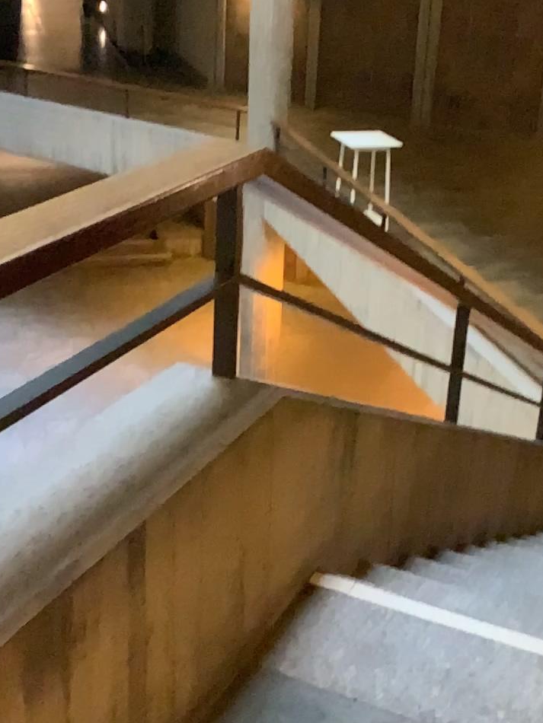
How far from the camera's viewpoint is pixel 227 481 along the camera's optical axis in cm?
210

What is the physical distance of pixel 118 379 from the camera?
226 centimetres

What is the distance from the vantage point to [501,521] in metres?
3.82

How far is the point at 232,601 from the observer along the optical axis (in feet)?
7.32

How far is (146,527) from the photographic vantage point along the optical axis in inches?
72.0

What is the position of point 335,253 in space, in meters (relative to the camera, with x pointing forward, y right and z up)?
(2.88, 0.15, 0.26)

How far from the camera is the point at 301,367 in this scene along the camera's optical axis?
2.66 meters

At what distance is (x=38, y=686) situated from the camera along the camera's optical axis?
166 cm

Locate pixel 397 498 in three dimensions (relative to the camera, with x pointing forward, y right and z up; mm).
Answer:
(3153, 330, -357)

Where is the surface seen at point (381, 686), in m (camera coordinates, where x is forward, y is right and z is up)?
(2.25, 0.20, -0.60)

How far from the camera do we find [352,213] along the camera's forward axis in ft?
8.62

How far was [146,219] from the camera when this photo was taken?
1.81m
